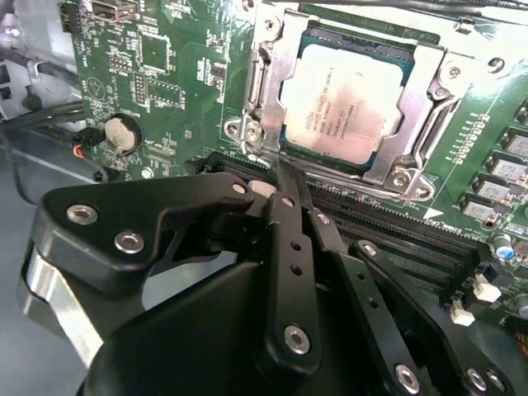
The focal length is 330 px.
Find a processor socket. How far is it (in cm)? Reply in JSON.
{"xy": [340, 98], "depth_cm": 13.2}
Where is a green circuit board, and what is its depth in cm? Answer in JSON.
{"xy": [167, 68], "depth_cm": 16.1}
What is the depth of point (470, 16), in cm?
10.9
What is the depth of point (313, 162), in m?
0.154
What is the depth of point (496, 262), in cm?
14.4
